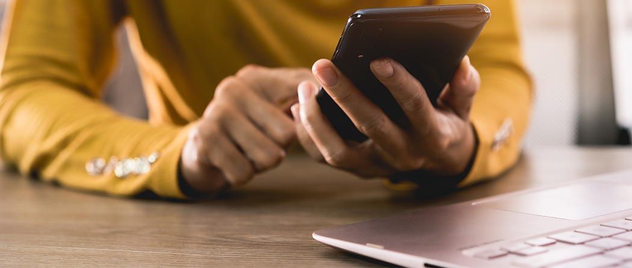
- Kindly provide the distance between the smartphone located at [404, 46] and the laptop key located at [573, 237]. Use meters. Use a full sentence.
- From the smartphone located at [404, 46] to the laptop key located at [573, 237] it is 0.152 m.
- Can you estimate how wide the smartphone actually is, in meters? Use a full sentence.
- The smartphone measures 0.070 m across.
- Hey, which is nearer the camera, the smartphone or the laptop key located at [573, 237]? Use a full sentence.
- In the depth comparison of the smartphone and the laptop key located at [573, 237], the closer one is the laptop key.
